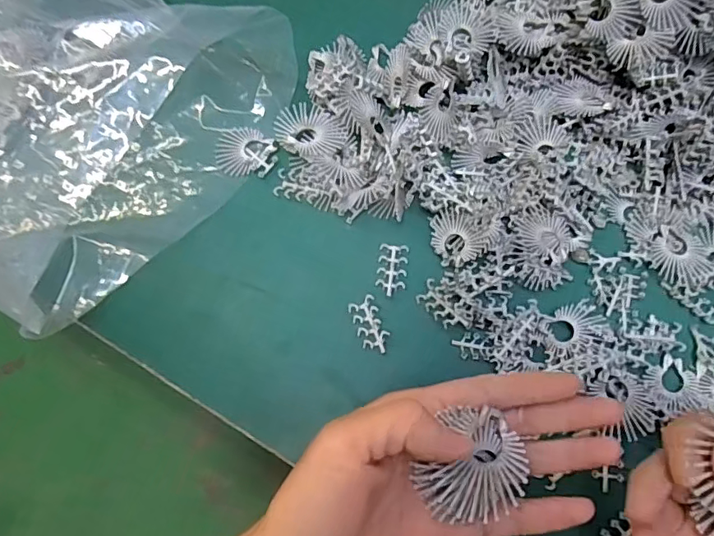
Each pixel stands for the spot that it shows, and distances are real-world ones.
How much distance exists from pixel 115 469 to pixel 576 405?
1070mm

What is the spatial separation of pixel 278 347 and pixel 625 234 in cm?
25.9

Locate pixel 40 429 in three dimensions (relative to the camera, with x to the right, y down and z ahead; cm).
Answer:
(-61.2, 31.4, 108.5)

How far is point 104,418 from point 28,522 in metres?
0.225

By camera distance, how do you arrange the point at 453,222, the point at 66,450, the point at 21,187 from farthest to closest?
the point at 66,450 > the point at 21,187 > the point at 453,222

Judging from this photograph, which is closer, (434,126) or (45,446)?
(434,126)

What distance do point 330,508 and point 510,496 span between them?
7.4cm

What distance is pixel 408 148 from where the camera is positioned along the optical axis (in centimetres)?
37.4

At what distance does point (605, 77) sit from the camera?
388mm

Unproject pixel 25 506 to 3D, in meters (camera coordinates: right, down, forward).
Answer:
(-0.625, 0.452, 1.060)

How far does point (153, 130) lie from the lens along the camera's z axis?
0.422 meters

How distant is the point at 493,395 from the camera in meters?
0.222

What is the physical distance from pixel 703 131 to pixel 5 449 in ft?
4.107

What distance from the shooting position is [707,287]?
36.0 cm

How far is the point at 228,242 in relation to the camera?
393 millimetres

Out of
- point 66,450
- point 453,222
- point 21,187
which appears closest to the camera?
point 453,222

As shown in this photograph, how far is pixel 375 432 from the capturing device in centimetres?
19.4

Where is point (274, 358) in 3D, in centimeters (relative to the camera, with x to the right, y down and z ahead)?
(-5.6, 6.2, 37.3)

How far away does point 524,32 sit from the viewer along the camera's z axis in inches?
15.02

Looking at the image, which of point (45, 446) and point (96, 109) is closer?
point (96, 109)

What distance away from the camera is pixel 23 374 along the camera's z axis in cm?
110.2

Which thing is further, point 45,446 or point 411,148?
point 45,446

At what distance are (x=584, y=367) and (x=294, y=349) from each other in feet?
0.627
